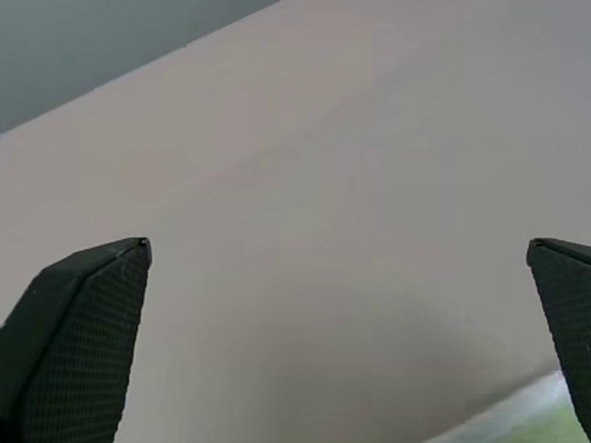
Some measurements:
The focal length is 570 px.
the spot at 60,330 observed depth: 66 millimeters
the spot at 60,330 to the spot at 132,348 straight line: 28 millimeters
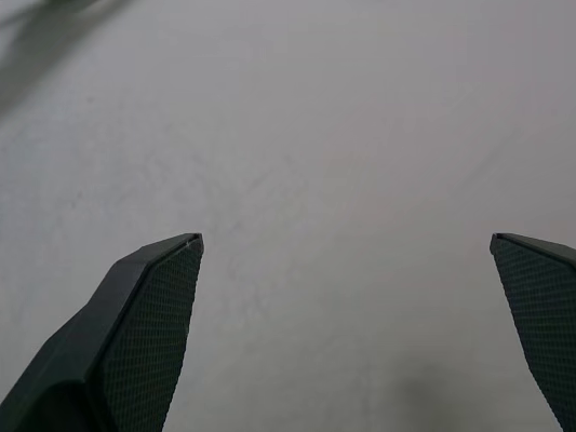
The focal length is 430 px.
the spot at 547,389 observed depth: 79 millimeters
the spot at 191,224 to the spot at 309,137 straight line: 61 millimeters
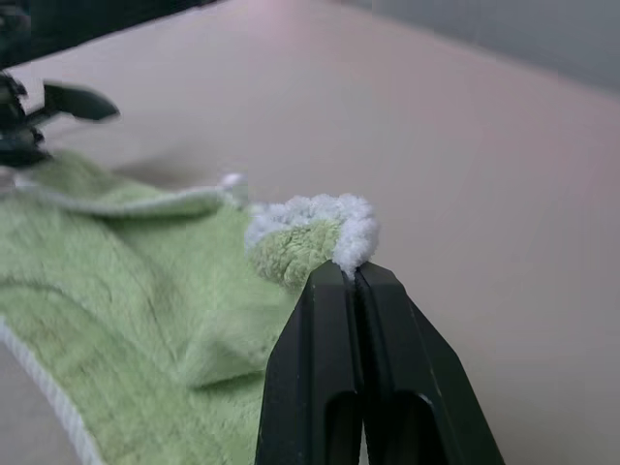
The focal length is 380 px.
the spot at 455,404 observed depth: 58 millimeters
the spot at 351,332 to the spot at 263,253 straight line: 52 millimeters
